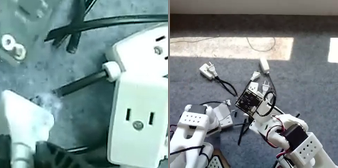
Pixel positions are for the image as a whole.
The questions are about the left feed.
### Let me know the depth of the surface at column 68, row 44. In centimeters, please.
Depth: 22.9 cm.

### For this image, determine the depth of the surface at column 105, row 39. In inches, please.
9.5 in or so.

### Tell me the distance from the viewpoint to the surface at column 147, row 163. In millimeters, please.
About 209 mm.

